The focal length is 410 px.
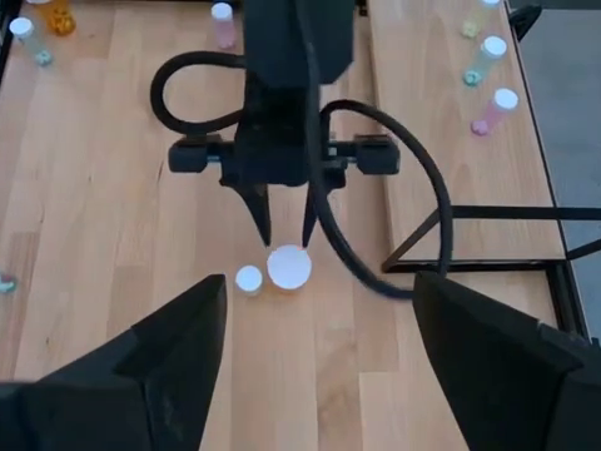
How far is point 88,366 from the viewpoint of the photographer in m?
0.060

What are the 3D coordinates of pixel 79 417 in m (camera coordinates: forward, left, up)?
(0.043, 0.024, -0.021)

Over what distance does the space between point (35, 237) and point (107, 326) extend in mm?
145

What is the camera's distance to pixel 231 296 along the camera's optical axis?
46.9 centimetres

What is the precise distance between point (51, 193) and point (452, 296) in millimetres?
535

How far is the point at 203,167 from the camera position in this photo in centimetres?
31.5

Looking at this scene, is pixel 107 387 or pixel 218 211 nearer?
pixel 107 387

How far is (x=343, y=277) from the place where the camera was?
485 mm

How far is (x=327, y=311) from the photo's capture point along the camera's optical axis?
1.547ft

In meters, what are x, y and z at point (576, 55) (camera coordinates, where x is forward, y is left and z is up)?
(1.686, -1.141, 0.702)

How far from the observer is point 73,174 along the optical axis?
0.503 metres

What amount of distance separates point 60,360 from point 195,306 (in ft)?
1.468

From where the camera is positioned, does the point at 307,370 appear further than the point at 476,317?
Yes

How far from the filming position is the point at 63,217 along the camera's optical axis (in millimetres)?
485

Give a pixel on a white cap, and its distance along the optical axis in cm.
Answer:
[289,266], 41.6 cm

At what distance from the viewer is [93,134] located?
0.523 m

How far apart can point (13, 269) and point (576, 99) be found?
191.8 centimetres

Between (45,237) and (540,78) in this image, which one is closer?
(45,237)
